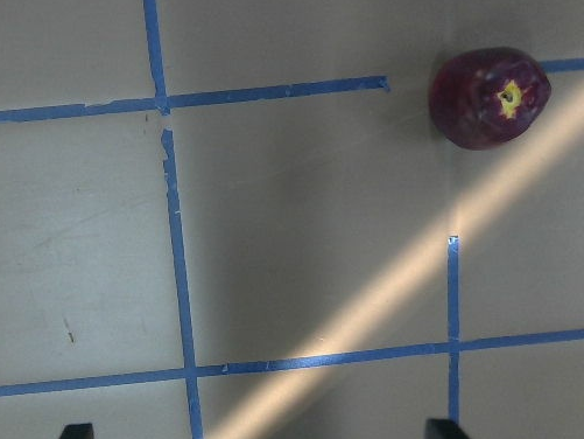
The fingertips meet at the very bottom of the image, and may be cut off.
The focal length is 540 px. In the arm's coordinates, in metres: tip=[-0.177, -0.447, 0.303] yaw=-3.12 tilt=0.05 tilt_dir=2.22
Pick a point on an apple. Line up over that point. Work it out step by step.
Apple: pixel (488, 91)
Going straight down, the gripper lands at: (219, 249)
Gap right in the picture: about 0.189 m
Gap up in the picture: about 0.120 m
Picture right, in the arm's axes = (cos(yaw), sin(yaw)) = (cos(-3.12), sin(-3.12)) = (-1.000, -0.022)
Picture up, in the arm's axes = (-sin(yaw), cos(yaw)) = (0.022, -1.000)
Move = gap right * picture right + gap up * picture up = 0.189 * (-1.000, -0.022) + 0.120 * (0.022, -1.000) = (-0.186, -0.124) m
New position = tip + move = (-0.177, -0.447) + (-0.186, -0.124) = (-0.363, -0.571) m
Length of the move = sqrt((-0.186)^2 + (-0.124)^2) = 0.224 m
Lined up before the move (within 0.02 m)? 0.224 >= 0.02, so no
